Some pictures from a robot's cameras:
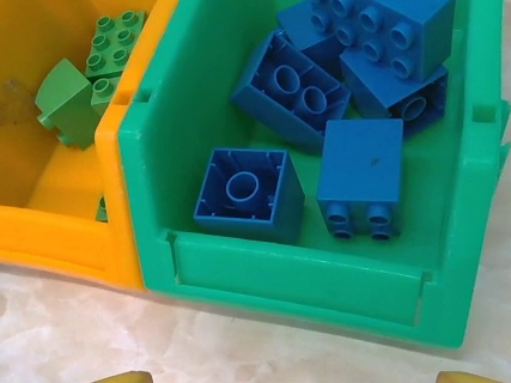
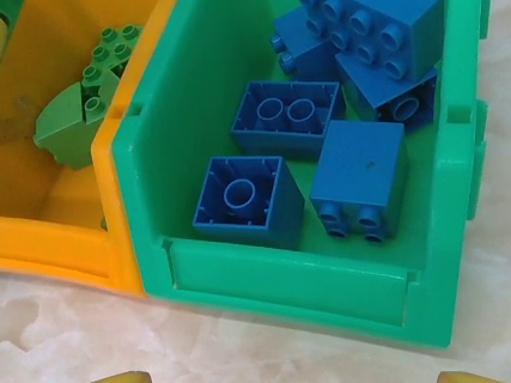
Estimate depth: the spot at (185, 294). 18.4 centimetres
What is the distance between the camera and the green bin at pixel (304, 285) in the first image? 15.9 centimetres
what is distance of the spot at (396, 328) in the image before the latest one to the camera 14.8 centimetres
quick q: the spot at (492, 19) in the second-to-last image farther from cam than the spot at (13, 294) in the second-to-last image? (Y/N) N
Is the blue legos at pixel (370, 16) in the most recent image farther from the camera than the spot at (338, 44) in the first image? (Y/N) N
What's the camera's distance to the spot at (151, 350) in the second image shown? 21.9 centimetres
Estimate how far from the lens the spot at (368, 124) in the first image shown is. 19.3 centimetres
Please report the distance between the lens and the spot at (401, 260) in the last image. 19.2 centimetres
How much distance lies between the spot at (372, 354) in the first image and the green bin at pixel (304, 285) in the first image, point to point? 4.8 centimetres
